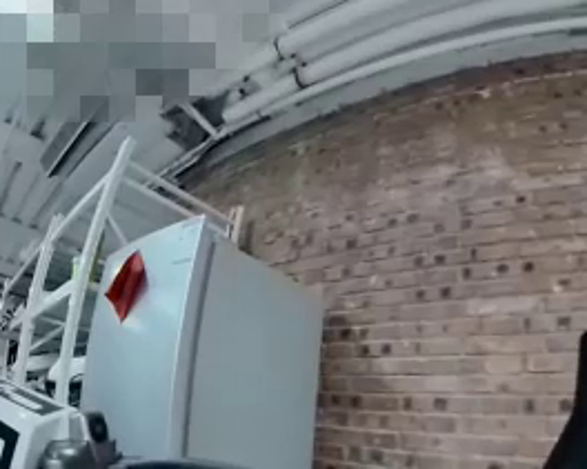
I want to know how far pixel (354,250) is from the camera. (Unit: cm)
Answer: 126.4 cm
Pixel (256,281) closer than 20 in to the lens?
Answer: no
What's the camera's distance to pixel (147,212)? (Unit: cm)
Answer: 155.0 cm
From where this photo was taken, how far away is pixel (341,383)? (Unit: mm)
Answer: 1044 mm
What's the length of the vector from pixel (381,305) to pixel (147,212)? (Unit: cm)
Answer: 110.0 cm
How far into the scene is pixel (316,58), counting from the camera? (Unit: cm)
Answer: 154.3 cm
